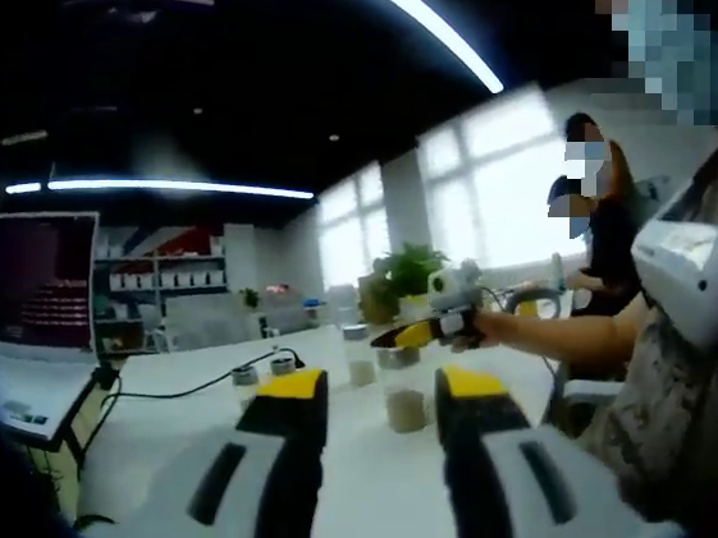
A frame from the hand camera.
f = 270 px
Query: I want to know how far the potted green plant at [408, 276] is from the camera. Report lengths in feet.
Result: ~3.8 feet
Query: In this picture, how far from the camera is point [406, 178]? Report lengths in feet.
Result: ~10.5 feet
Query: Range to point [428, 272]? Report lengths in feet.
Result: ~3.8 feet
Query: From the camera's point of view, which is nearer: point [435, 435] or point [324, 331]?
Result: point [435, 435]
Query: Guess how far point [215, 381] is from the lens. Report lengths in feet.
Result: ~1.7 feet
Query: How much distance separates the camera from point [250, 297]? Report lengths in feet.
Result: ~10.0 feet
Query: what depth is point [545, 230] at
Report lengths in feet.
Result: ~6.6 feet
